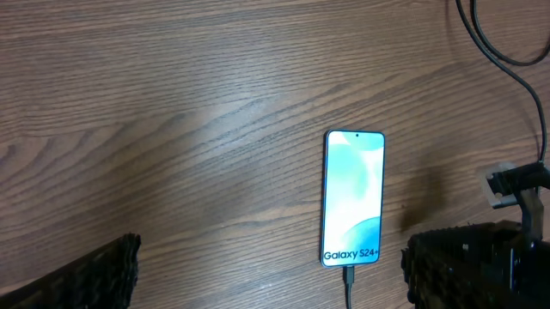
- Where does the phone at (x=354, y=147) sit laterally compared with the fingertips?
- About 9.1 centimetres right.
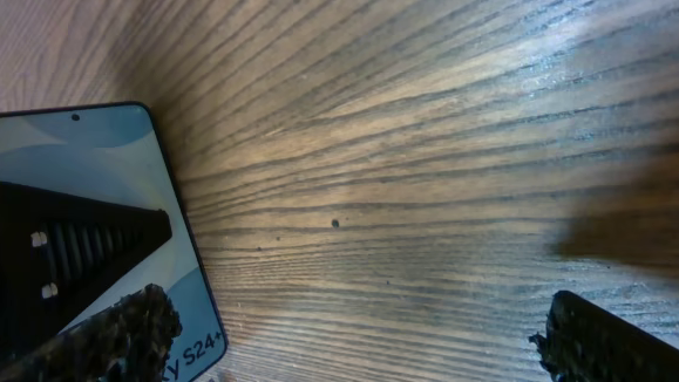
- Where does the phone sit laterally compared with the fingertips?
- About 13.4 centimetres left.
